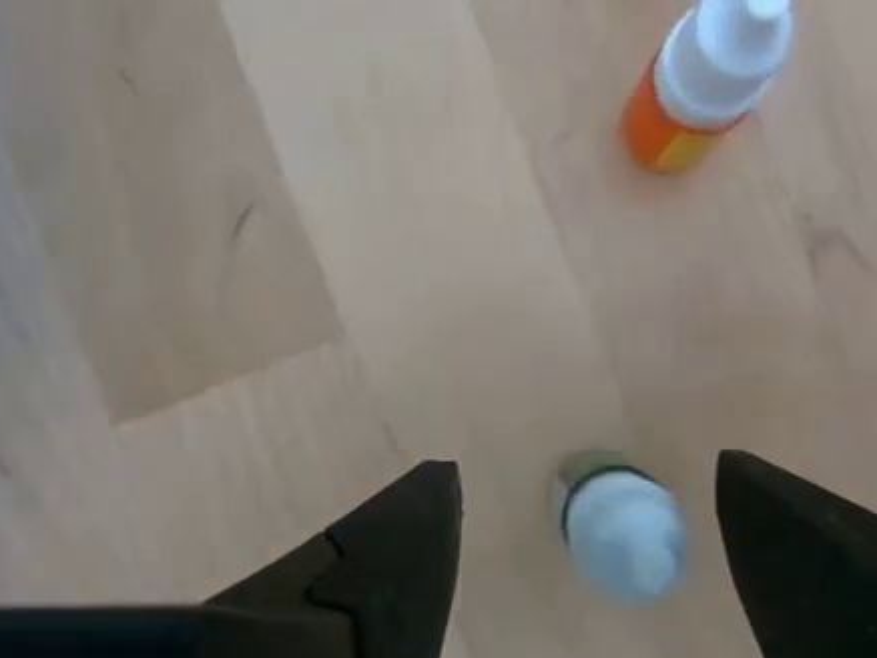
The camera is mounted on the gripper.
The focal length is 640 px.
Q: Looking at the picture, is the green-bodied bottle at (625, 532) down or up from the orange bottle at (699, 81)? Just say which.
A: Down
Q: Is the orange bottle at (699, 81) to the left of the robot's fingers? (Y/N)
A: N
